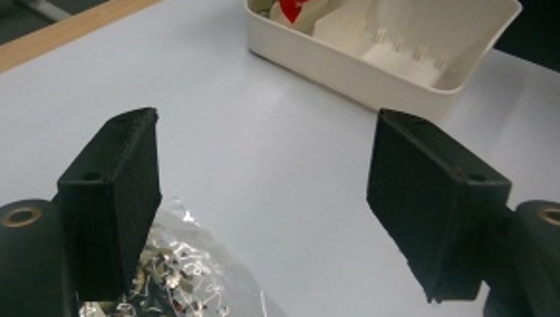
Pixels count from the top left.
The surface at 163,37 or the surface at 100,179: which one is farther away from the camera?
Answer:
the surface at 163,37
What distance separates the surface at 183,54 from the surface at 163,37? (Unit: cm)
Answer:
approximately 4.1 cm
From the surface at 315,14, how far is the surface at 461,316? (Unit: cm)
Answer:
approximately 30.7 cm
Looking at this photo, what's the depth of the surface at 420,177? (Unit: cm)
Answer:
approximately 9.0 cm
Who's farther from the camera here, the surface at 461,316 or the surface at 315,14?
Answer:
the surface at 315,14
